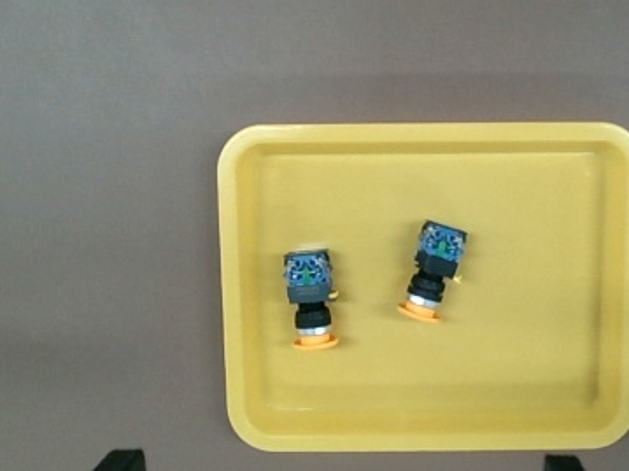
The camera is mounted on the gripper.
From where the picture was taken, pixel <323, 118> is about 55.2 cm away.
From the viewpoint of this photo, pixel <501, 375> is 56.3 cm away.
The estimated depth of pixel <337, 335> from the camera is 57.5 cm.
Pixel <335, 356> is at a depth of 57.8 cm.
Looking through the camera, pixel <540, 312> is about 55.1 cm away.
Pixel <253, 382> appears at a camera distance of 57.4 cm.
